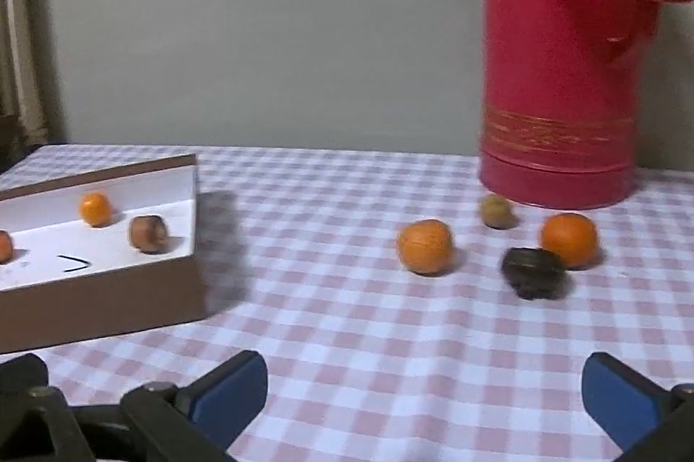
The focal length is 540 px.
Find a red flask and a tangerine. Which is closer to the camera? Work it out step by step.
Red flask: at (564, 34), depth ~ 39.2 cm
Tangerine: at (568, 235), depth ~ 35.4 cm
Compare the depths: 35.4 < 39.2
Closer: tangerine
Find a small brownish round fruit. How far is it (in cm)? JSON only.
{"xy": [145, 232], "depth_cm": 37.6}
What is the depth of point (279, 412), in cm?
24.8
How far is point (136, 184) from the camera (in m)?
0.452
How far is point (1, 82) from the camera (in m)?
0.635
